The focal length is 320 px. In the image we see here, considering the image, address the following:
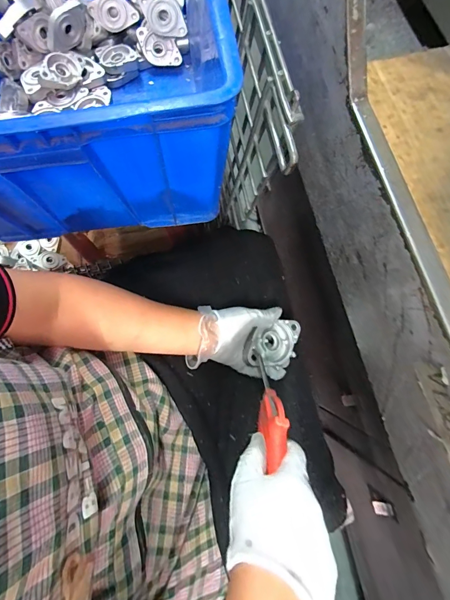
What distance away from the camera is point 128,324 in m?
0.391

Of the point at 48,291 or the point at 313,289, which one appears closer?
the point at 48,291

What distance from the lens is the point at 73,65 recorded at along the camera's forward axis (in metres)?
0.467

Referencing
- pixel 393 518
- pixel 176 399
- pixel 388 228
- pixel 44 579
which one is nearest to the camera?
pixel 44 579

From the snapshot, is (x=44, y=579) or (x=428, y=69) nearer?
(x=44, y=579)

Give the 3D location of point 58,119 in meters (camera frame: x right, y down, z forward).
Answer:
(-0.145, -0.158, 0.222)

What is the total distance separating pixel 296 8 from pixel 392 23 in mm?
295

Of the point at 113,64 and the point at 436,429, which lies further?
the point at 113,64

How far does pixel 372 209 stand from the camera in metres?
0.311

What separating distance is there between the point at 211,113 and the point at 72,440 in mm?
303

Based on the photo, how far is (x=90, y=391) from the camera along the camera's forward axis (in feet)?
1.208

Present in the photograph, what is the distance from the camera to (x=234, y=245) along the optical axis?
21.29 inches

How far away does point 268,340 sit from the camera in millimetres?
558

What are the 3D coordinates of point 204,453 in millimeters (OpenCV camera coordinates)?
(-38, 183, 476)

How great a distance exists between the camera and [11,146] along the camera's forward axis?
0.814ft

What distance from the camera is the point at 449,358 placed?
28.5 cm

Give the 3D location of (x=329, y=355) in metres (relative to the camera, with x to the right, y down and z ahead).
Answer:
(0.207, 0.093, 0.789)

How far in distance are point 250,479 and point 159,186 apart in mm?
325

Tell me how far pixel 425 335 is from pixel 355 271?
0.094 meters

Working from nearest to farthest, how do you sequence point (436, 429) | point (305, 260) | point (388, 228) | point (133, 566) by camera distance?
point (388, 228) < point (436, 429) < point (133, 566) < point (305, 260)

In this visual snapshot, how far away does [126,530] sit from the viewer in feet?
1.252

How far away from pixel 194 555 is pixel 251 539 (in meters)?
0.224

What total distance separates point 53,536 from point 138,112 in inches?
12.03
